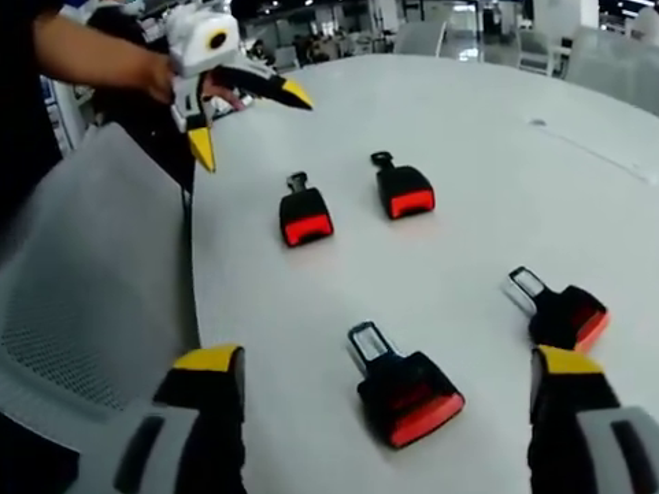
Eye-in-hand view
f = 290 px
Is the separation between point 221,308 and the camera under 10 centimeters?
no

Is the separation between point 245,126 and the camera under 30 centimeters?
no

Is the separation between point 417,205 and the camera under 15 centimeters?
no

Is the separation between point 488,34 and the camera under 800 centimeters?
yes

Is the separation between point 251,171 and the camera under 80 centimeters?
yes

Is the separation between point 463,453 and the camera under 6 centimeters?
no

